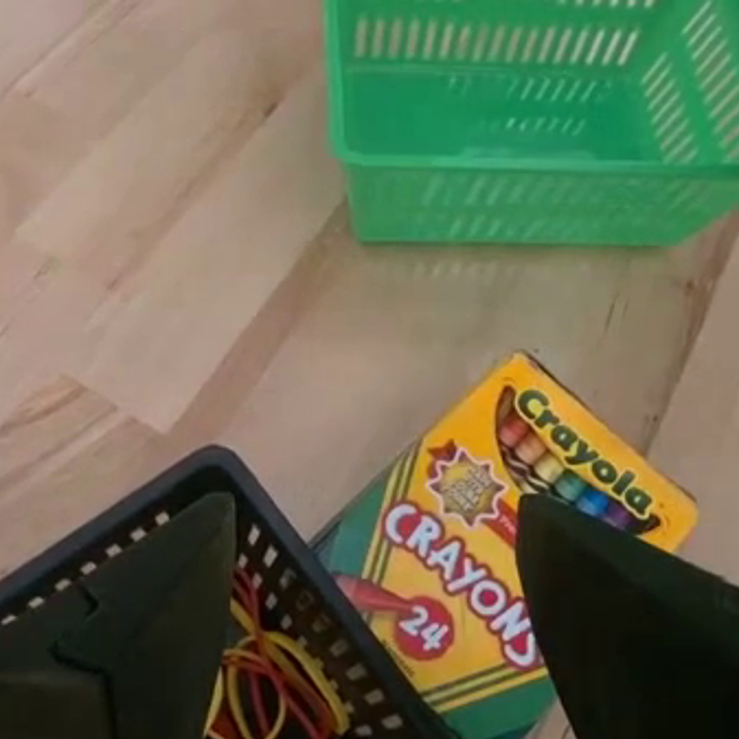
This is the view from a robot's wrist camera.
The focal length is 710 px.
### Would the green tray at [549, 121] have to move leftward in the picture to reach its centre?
Yes

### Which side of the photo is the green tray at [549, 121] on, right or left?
Right

